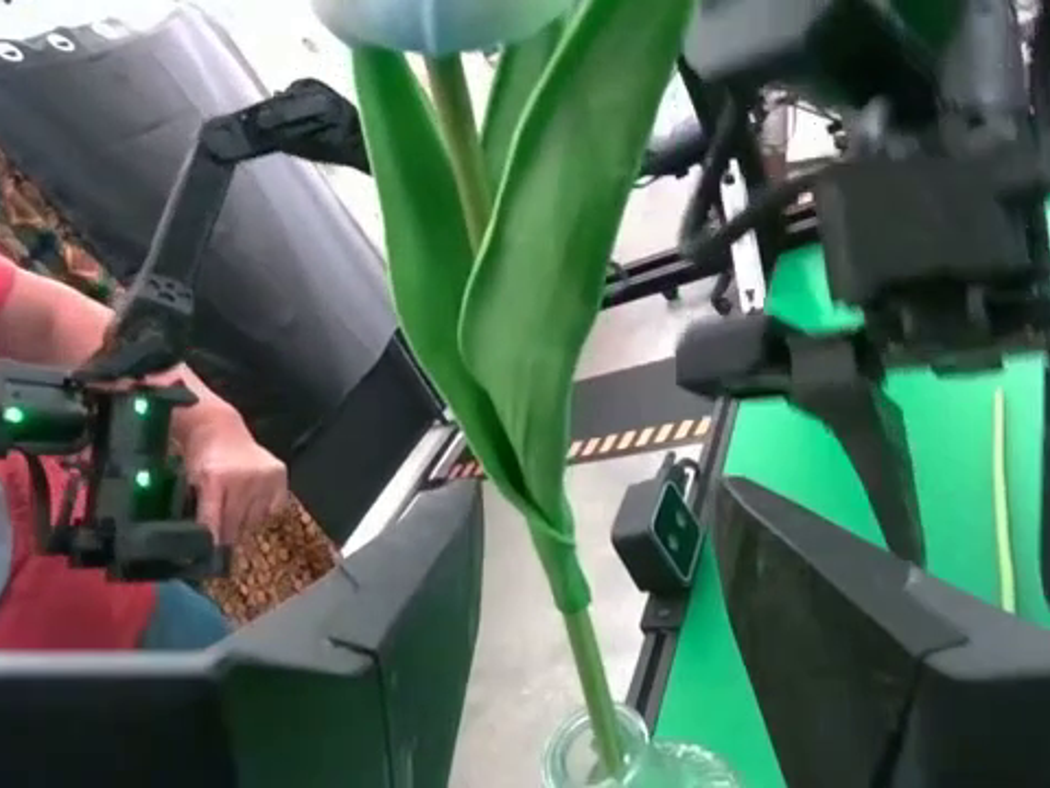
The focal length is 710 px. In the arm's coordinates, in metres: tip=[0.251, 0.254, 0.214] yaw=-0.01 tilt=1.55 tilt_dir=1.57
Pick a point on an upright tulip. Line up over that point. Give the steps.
Upright tulip: pixel (491, 285)
Going straight down, the gripper lands at: (601, 508)
Error right in the picture ≈ 0.005 m, after correcting for the viewing angle (in raw pixels, the point is left of the landing spot)
Error up in the picture ≈ -0.010 m, after correcting for the viewing angle (in raw pixels, the point is above the landing spot)
Picture right, in the arm's axes = (cos(yaw), sin(yaw)) = (cos(-0.01), sin(-0.01)) = (1.000, -0.010)
Picture up, in the arm's axes = (-sin(yaw), cos(yaw)) = (0.010, 1.000)
Move = error right × picture right + error up × picture up = 0.005 × (1.000, -0.010) + (-0.010) × (0.010, 1.000) = (0.005, -0.010) m
Goal = tip + move = (0.251, 0.254) + (0.005, -0.010) = (0.256, 0.244) m
Length of the move = √(0.005² + (-0.010)²) = 0.011 m
Lined up already (within 0.02 m)? 0.011 < 0.02, so yes
